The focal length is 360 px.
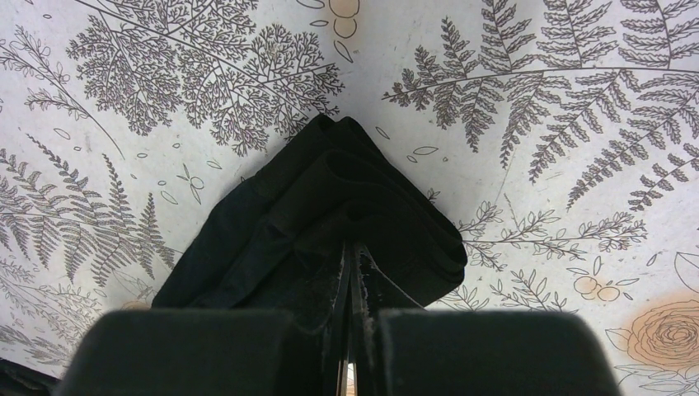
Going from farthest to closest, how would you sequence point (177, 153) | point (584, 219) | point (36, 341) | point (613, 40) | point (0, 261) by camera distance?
1. point (36, 341)
2. point (0, 261)
3. point (177, 153)
4. point (584, 219)
5. point (613, 40)

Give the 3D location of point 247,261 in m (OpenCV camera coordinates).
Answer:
(-0.051, 0.029, 0.174)

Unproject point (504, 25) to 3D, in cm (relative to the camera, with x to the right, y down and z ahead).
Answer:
(4.9, -5.7, 11.5)

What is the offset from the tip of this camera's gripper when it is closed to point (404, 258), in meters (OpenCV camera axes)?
(0.023, 0.006, 0.004)

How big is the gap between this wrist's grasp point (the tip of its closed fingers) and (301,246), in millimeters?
23

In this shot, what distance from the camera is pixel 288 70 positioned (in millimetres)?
136

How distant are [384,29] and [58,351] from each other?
0.34 metres

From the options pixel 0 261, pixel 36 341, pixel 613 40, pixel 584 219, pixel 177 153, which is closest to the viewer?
pixel 613 40

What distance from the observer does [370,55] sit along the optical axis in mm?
128

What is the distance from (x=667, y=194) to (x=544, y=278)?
2.14 inches

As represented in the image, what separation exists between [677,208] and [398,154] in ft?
0.34

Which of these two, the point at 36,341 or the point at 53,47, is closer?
the point at 53,47

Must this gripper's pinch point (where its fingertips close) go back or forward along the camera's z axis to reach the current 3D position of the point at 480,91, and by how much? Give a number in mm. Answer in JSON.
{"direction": "back", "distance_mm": 24}

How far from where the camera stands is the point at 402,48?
4.89 inches

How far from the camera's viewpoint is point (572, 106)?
0.12 m

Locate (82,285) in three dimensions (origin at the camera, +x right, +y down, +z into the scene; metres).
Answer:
(-0.176, 0.054, 0.229)

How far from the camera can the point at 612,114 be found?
0.12 meters

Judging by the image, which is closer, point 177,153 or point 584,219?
point 584,219

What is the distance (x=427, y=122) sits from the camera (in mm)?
135

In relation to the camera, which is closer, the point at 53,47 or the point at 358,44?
the point at 358,44

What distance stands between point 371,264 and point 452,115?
0.06 metres

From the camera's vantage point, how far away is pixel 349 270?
10.7cm

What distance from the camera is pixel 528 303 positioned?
163mm

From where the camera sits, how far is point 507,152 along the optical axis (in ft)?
0.44

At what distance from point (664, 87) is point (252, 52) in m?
0.14

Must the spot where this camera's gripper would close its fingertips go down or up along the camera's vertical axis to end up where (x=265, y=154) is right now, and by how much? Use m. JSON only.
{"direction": "up", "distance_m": 0.039}
